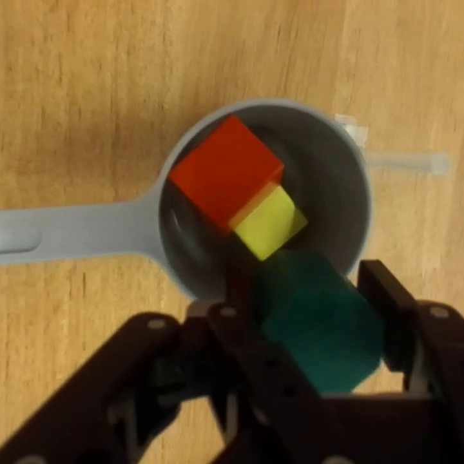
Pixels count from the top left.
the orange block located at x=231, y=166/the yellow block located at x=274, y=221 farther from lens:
the yellow block
